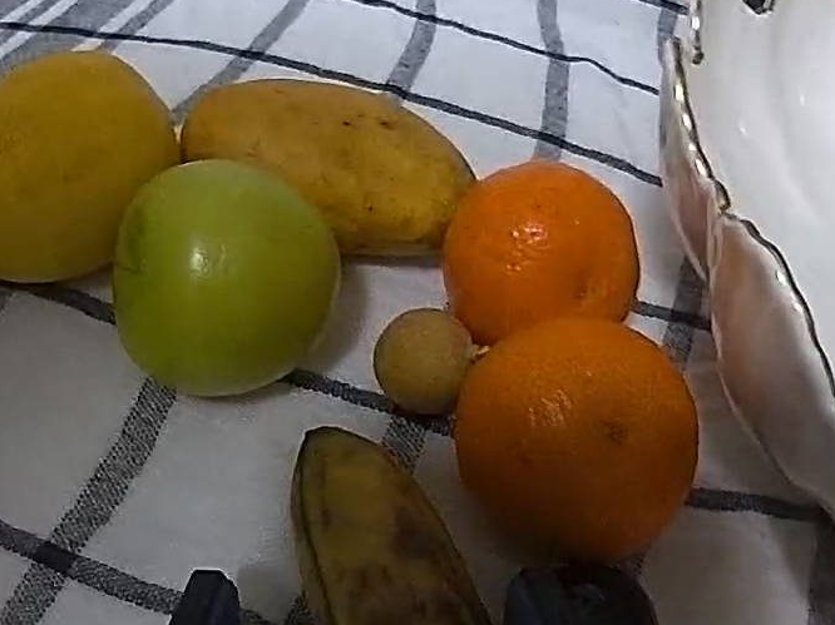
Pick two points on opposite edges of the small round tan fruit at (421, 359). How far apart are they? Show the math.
Actual size ≈ 2.4 cm
Endpoints: (397, 408), (447, 309)
Size in the image = √((447 - 397)² + (408 - 309)²) = 111 px
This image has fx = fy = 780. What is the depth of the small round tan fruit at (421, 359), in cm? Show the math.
Depth = focal length · actual size / size in the image = 780 · 2.4 / 111 = 16.9 cm
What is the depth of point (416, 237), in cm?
18.0
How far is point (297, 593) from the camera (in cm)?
14.4
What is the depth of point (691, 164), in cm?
13.9
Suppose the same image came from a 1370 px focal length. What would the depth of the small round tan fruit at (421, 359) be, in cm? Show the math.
Depth = focal length · actual size / size in the image = 1370 · 2.4 / 111 = 29.6 cm
